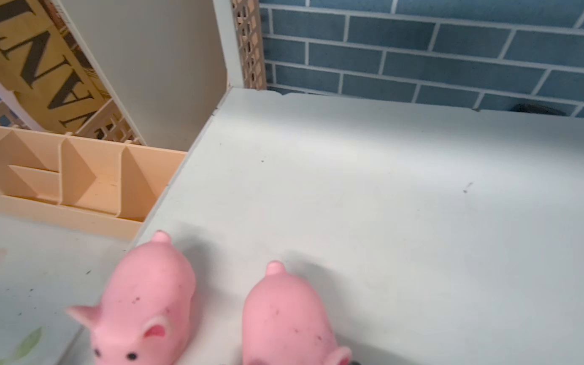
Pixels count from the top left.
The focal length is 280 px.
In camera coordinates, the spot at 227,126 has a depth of 7.9 inches.
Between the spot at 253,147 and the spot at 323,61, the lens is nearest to the spot at 253,147.
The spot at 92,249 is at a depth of 13.2 inches.
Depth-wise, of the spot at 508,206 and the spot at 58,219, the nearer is the spot at 508,206.
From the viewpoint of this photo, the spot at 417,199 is 6.0 inches away.
